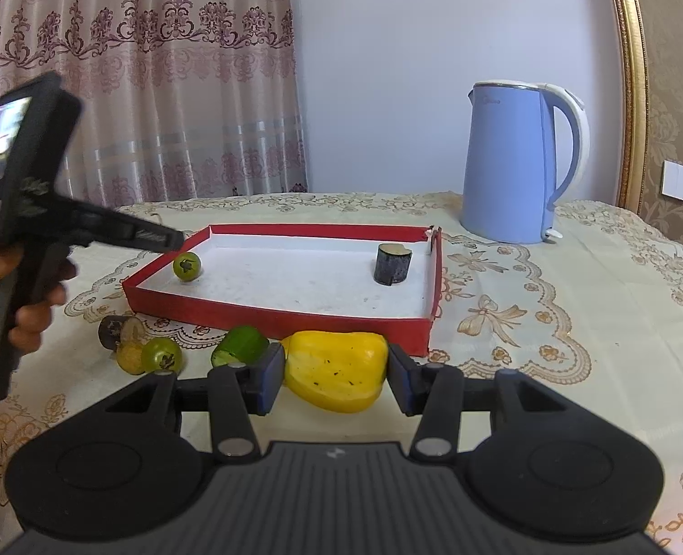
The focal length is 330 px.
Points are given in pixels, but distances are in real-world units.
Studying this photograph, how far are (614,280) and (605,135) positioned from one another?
0.686 metres

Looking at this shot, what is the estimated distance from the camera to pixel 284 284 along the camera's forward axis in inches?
14.06

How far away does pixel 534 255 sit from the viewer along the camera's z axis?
1.299 ft

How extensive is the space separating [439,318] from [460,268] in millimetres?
108

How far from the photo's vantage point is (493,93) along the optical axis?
37.6 cm

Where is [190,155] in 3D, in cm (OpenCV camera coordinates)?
(-51.9, -42.0, 102.7)

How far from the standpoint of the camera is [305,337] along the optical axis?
138 millimetres

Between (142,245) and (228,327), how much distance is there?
0.128 metres

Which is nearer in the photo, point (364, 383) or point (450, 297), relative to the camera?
point (364, 383)

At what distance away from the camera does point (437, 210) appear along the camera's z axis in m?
0.570

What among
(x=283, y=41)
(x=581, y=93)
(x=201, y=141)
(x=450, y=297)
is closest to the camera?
(x=450, y=297)

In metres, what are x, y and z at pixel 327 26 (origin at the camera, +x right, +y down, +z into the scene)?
(-0.053, -1.004, 1.080)

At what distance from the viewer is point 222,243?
46.2 centimetres

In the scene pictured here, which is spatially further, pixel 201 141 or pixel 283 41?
pixel 283 41

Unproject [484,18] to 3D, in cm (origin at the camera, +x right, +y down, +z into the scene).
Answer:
(46.7, -82.5, 77.2)

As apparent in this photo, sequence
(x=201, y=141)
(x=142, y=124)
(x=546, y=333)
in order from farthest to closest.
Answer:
1. (x=201, y=141)
2. (x=142, y=124)
3. (x=546, y=333)

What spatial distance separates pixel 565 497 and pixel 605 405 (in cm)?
21.6

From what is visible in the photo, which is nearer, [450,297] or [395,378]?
[395,378]

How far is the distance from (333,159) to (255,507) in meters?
1.411

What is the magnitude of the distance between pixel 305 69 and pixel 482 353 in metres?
1.376

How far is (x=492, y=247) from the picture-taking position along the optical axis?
422 millimetres

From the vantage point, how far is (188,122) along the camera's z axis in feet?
3.228

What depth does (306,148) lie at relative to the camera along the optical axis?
1.405 metres
